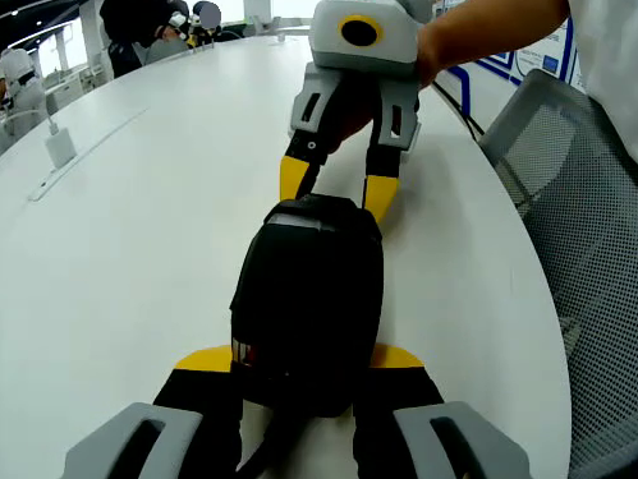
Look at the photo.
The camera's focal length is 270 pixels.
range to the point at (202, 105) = 15 inches
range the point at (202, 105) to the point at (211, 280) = 14 inches
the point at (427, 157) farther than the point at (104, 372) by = 7 inches
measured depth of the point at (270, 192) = 9 inches
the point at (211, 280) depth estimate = 6 inches
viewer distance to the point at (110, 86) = 25 inches
